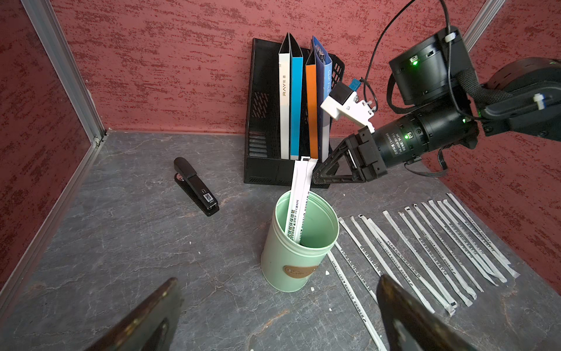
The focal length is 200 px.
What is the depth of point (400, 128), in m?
0.259
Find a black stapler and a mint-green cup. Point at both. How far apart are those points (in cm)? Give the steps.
Black stapler: pixel (190, 182), depth ~ 44.7 cm
Mint-green cup: pixel (291, 261), depth ~ 30.5 cm
Difference in the image plane ~ 24.6 cm
Depth difference = 44.7 - 30.5 = 14.2 cm
Distance = sqrt(difference in the image plane**2 + depth difference**2) = sqrt(24.6**2 + 14.2**2) = 28.4 cm
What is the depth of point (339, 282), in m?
0.409
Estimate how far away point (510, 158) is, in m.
0.621
